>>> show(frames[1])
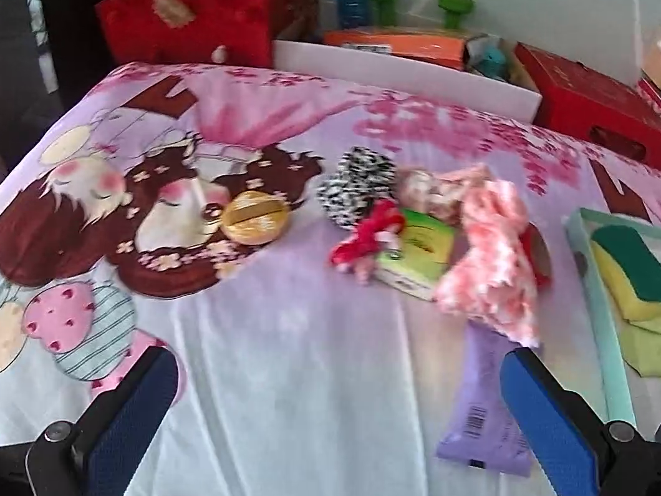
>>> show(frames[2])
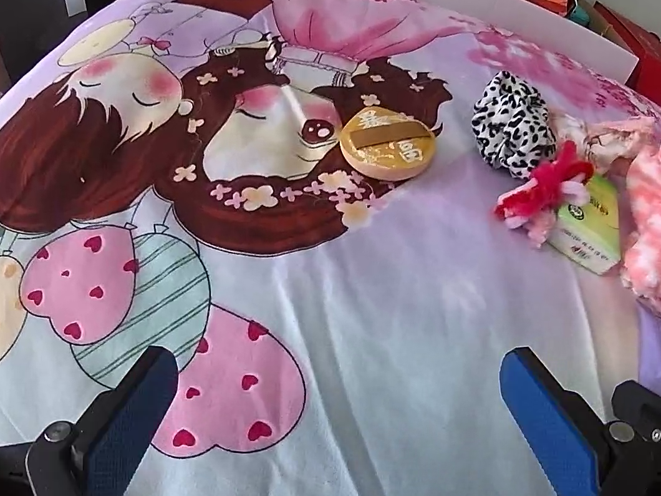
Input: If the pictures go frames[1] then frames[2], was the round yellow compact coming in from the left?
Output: yes
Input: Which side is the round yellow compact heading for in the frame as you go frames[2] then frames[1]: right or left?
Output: left
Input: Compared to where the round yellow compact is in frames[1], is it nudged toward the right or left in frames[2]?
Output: right
